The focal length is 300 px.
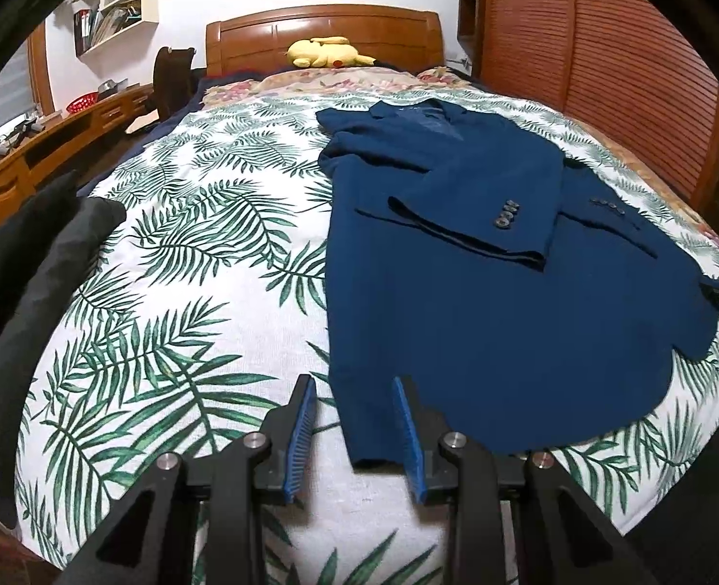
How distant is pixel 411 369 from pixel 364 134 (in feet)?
1.16

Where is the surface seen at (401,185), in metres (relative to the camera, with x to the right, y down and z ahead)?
(0.041, -0.105, 0.277)

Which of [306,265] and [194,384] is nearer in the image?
[194,384]

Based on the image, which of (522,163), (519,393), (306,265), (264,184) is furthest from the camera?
(522,163)

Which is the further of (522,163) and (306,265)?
(522,163)

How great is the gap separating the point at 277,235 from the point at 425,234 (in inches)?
4.57

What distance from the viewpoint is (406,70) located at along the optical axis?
1424 millimetres

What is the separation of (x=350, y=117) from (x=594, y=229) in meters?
0.44

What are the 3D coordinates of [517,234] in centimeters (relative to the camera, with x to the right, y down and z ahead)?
(13.2, -5.0, 22.1)

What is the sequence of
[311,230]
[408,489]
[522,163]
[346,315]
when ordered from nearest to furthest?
1. [408,489]
2. [346,315]
3. [311,230]
4. [522,163]

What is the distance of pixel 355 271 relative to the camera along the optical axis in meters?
0.17

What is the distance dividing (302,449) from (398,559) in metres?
0.05

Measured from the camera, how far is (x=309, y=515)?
0.264 feet

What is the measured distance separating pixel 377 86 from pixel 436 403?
1331mm

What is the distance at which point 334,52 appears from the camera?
1207 mm

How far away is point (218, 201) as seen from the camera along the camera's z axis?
276 millimetres

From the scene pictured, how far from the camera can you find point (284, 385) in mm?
124

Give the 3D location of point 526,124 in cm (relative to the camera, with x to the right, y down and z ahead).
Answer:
(42.8, -44.0, 59.1)

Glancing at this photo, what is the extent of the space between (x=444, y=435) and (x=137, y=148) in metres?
0.93

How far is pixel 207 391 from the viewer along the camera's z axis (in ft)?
0.38

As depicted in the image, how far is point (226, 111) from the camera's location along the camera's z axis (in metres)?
0.71

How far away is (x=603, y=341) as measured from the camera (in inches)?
5.35

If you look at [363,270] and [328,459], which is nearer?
[328,459]
